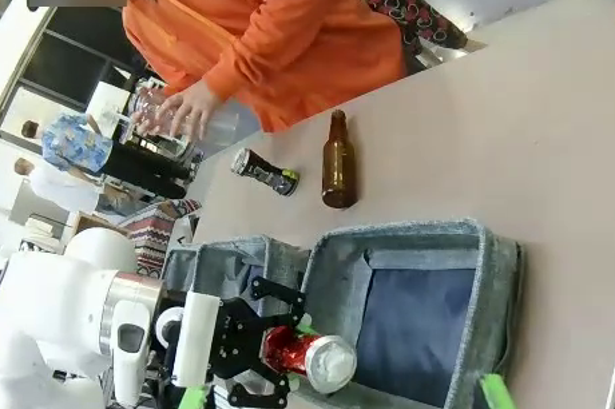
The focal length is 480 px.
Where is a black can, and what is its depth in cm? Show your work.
Pixel: (262, 171)
Endpoints: (235, 157), (296, 188)
Size in pixels = sqrt((296 - 235)^2 + (188 - 157)^2) = 68 px
Real size ≈ 13.9 cm
Depth = focal length * real size / size in pixels = 480 * 13.9 / 68 = 98.1 cm
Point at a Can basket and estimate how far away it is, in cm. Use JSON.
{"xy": [496, 254], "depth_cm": 43.9}
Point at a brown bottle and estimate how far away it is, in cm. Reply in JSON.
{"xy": [338, 158], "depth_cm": 78.2}
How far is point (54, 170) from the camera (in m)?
4.092
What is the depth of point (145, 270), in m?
2.338
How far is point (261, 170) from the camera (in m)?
0.905
